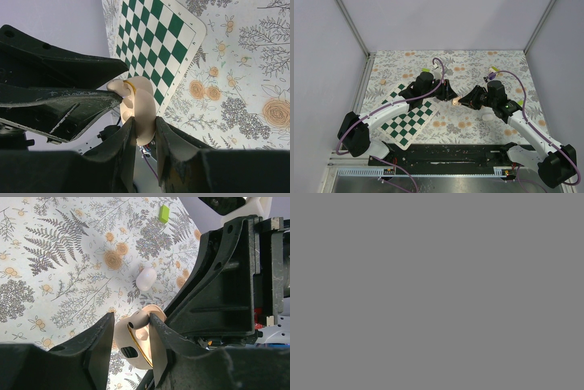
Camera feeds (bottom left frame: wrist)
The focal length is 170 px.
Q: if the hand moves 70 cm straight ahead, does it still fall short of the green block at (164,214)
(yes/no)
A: No.
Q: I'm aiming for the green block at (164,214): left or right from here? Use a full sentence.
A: The green block at (164,214) is positioned to the gripper's right.
